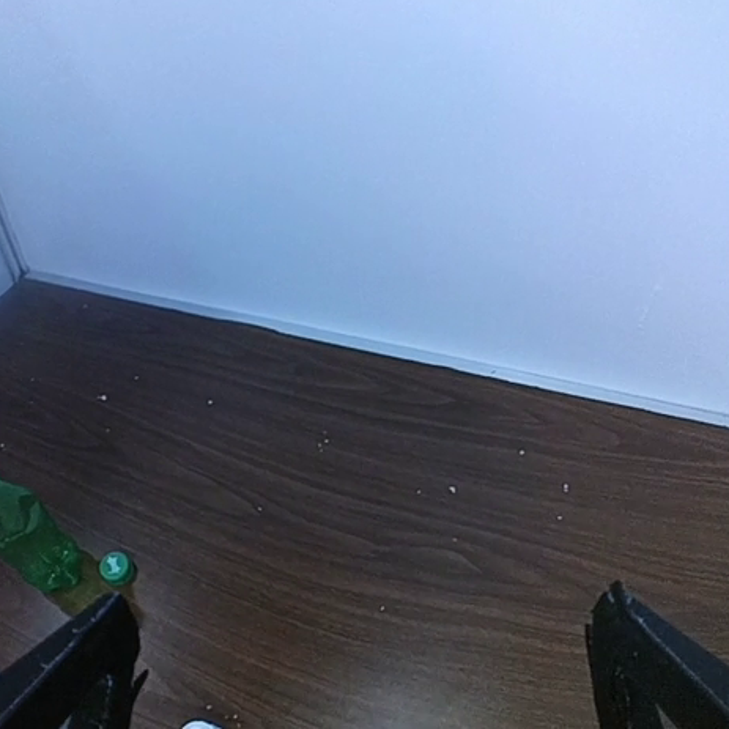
With respect to the fingers, the green bottle is located on the left.
The arm's lateral step to align the jaws with the green cap near <115, 567> is 216 mm to the left.
The approach depth from the fingertips to the green cap near <115, 567> is about 239 mm.
Looking down the gripper's axis, the fingertips are behind the green bottle by 192 mm.
